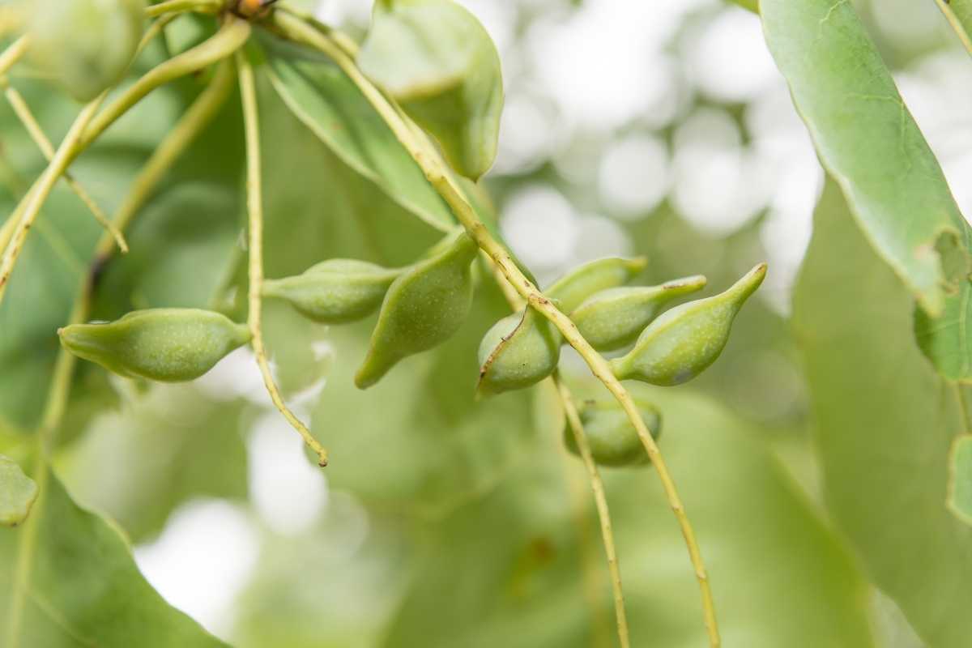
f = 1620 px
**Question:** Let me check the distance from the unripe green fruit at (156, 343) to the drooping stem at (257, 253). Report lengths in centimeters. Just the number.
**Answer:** 1.8

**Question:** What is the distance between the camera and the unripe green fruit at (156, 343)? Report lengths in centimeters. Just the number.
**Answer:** 18.7

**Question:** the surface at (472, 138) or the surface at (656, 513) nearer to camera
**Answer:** surface at (472, 138)

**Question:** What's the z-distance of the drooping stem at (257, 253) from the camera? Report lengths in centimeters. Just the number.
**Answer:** 19.7

